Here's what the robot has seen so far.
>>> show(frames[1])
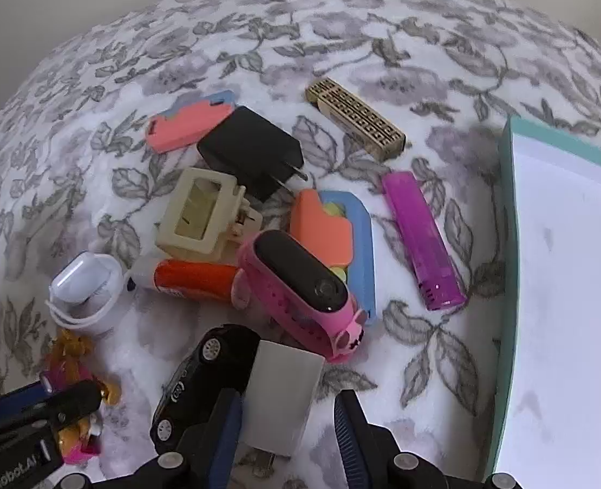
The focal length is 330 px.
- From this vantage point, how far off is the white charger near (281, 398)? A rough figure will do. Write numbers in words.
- one hundred eighteen millimetres
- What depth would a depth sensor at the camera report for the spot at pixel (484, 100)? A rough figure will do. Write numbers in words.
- two hundred seventeen millimetres
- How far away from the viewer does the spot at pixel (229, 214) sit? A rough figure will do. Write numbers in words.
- one hundred seventy-nine millimetres
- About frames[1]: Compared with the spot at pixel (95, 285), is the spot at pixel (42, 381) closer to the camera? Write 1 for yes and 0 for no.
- 1
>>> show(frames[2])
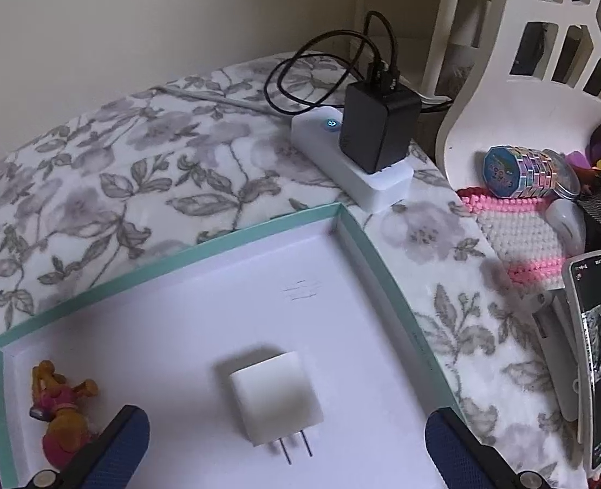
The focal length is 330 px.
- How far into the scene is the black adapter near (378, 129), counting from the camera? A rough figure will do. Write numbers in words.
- two hundred nineteen millimetres
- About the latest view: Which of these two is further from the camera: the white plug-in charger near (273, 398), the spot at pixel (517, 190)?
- the spot at pixel (517, 190)
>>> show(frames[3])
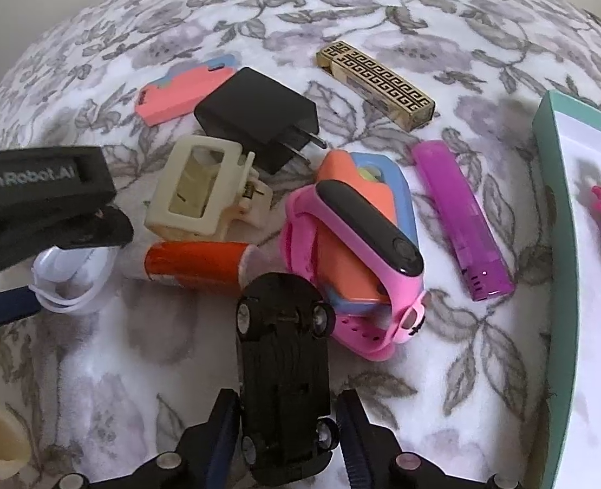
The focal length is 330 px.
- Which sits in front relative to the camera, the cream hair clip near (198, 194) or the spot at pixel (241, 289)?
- the spot at pixel (241, 289)
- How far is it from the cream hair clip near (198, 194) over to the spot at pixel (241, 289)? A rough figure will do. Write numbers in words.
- fifty-two millimetres
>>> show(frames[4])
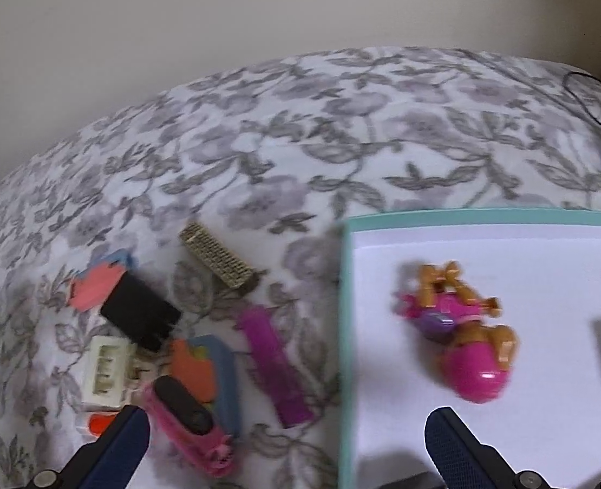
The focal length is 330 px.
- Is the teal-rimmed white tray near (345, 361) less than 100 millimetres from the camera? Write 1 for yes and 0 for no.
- 0
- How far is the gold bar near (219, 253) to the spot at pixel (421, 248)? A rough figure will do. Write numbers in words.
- one hundred forty-three millimetres
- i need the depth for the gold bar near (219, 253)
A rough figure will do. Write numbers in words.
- two hundred forty millimetres
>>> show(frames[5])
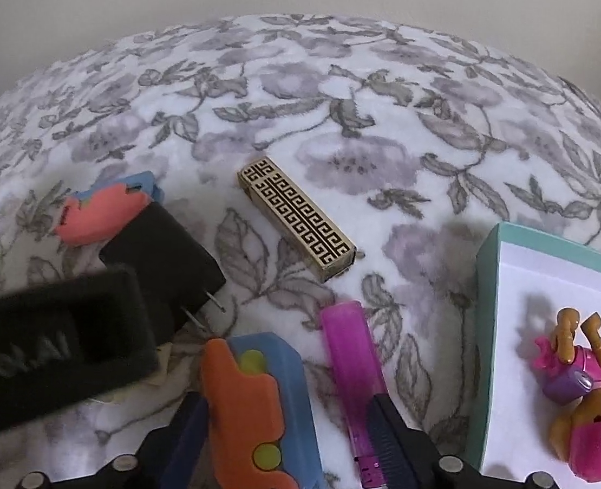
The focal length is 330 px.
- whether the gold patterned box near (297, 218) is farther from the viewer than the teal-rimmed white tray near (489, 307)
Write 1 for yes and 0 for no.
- 1
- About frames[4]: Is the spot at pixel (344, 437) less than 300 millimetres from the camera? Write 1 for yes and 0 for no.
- 1
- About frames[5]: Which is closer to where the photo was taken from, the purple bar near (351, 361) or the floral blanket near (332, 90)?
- the purple bar
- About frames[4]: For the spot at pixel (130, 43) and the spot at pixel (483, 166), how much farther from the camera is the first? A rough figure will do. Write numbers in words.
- one hundred seventy-seven millimetres
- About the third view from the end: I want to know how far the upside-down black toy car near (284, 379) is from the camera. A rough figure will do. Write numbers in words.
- one hundred two millimetres
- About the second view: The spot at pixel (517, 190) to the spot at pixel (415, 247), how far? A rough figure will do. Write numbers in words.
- one hundred forty-five millimetres
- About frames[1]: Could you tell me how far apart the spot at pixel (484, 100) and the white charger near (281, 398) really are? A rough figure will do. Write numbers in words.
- two hundred fifty-three millimetres
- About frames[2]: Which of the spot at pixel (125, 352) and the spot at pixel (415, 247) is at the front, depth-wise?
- the spot at pixel (125, 352)
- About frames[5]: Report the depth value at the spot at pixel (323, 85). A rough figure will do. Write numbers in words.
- two hundred fifty-four millimetres
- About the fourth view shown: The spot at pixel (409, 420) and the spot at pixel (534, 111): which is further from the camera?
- the spot at pixel (534, 111)
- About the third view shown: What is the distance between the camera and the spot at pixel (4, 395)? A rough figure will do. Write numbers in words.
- one hundred forty-nine millimetres
